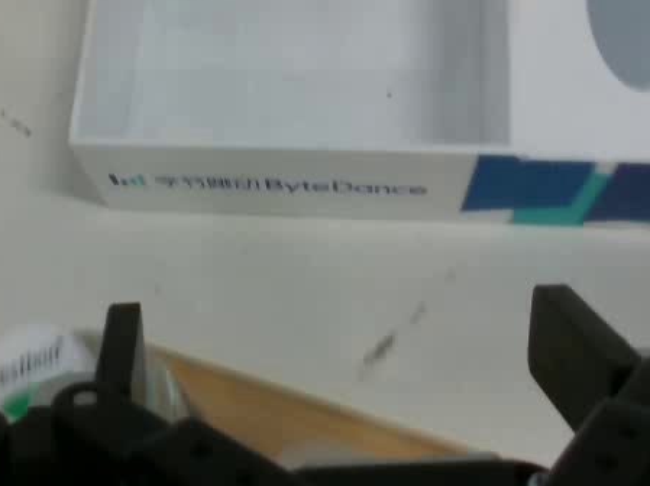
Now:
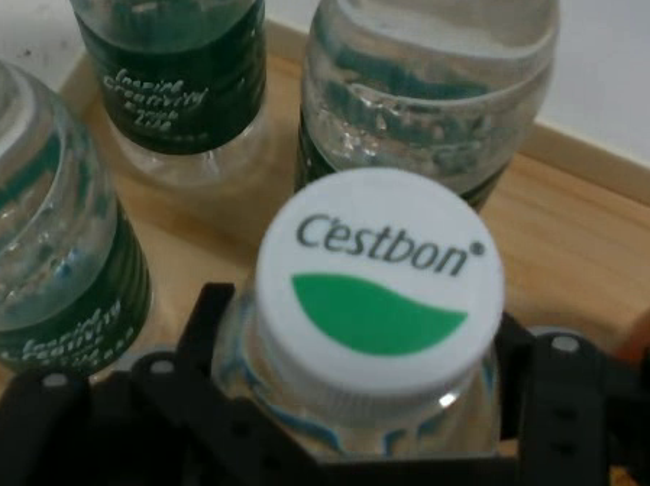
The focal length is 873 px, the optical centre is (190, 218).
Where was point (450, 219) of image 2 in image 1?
out of view
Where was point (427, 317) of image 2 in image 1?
out of view
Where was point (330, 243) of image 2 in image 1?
out of view
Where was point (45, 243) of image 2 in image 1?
out of view
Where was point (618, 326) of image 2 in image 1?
out of view
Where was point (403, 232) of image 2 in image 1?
out of view
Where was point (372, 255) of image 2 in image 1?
out of view
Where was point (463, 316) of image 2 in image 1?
out of view
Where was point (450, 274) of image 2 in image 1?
out of view
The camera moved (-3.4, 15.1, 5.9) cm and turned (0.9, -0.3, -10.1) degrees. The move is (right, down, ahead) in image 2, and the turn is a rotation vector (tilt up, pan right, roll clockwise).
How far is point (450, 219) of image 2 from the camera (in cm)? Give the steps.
In image 1: out of view, so can't triangulate
Depth by eye ≈ 13.9 cm
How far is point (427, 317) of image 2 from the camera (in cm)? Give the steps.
In image 1: out of view, so can't triangulate
Depth by eye ≈ 12.9 cm
